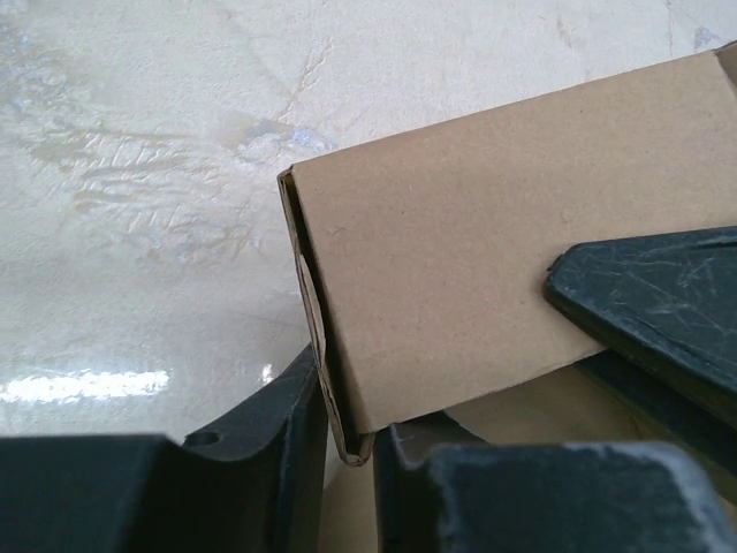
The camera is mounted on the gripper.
Tell me the distance between the camera and the box at (485,265).
8.9 centimetres

farther from camera: the spot at pixel (241,210) than the spot at pixel (616,292)?
yep

Where along the depth axis is the spot at pixel (511,319), counting from the camera?
8.5 centimetres

